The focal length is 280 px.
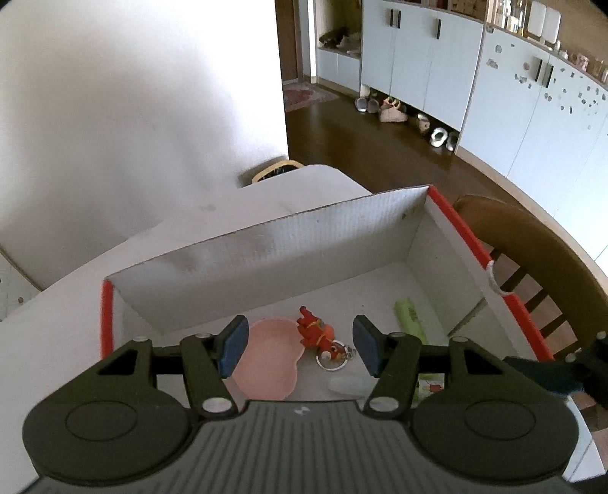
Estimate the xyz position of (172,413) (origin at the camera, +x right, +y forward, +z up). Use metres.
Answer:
(-0.029, 0.052, -0.036)

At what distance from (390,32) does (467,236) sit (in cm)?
209.5

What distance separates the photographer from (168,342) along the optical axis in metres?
0.250

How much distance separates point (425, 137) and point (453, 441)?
218.7 centimetres

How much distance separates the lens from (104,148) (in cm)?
72.7

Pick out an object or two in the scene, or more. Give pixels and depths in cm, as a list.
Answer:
- green marker (410, 319): 25.2 cm

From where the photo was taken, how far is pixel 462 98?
137.5 cm

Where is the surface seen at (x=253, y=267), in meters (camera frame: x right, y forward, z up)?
(-0.038, 0.225, -0.011)

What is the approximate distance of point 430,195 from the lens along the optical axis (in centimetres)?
21.8

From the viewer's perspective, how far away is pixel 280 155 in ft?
3.972

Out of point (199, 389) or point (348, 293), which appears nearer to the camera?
point (199, 389)

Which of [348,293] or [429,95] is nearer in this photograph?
[348,293]

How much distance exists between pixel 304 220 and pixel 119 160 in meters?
0.904

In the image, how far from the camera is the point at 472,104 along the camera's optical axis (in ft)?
4.397

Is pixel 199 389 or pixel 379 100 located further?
pixel 379 100

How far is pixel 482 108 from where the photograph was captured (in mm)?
1297

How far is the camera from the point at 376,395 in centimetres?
6.0

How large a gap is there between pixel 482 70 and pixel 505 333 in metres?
1.741
